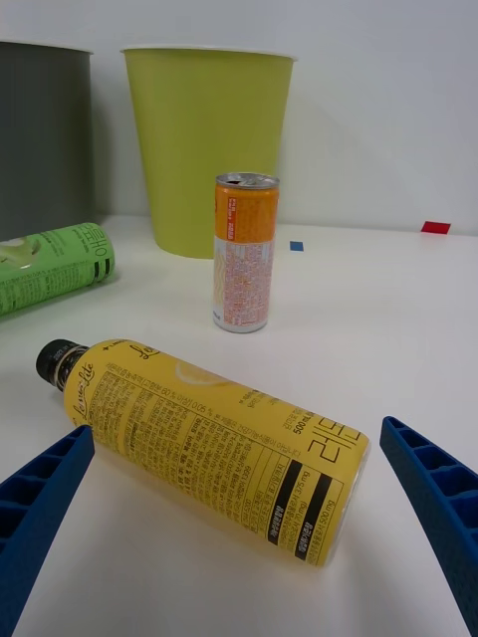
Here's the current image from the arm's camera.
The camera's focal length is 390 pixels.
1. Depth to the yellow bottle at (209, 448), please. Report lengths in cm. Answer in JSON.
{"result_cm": 18.0}
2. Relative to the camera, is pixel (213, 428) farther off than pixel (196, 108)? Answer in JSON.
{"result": false}
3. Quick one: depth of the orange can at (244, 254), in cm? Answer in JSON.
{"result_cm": 31.8}
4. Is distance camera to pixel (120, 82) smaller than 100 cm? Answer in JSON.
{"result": true}
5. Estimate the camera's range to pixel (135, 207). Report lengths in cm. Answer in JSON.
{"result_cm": 65.3}
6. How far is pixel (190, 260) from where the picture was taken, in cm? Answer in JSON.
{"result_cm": 50.4}
